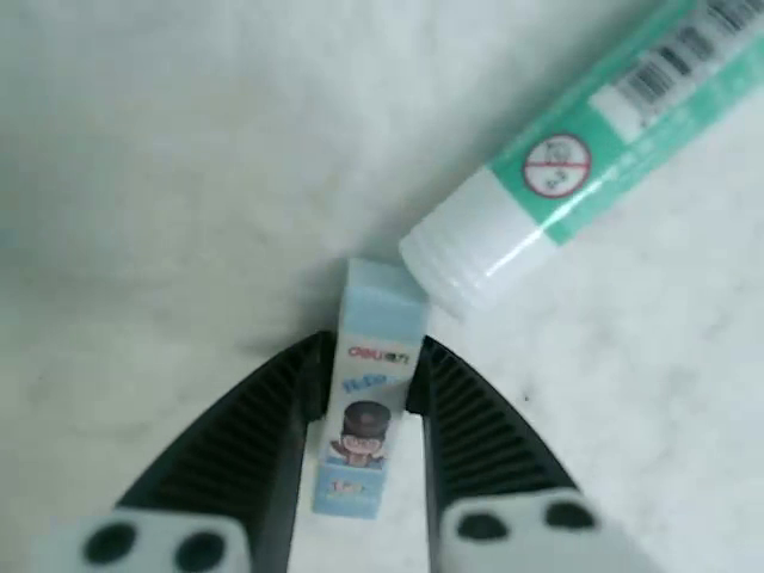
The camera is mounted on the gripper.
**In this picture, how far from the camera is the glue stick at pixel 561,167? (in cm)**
11.2 cm

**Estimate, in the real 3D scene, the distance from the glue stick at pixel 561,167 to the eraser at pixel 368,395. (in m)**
0.068 m

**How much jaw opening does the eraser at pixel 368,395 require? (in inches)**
0.7 in

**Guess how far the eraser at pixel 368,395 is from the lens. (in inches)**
5.1 in

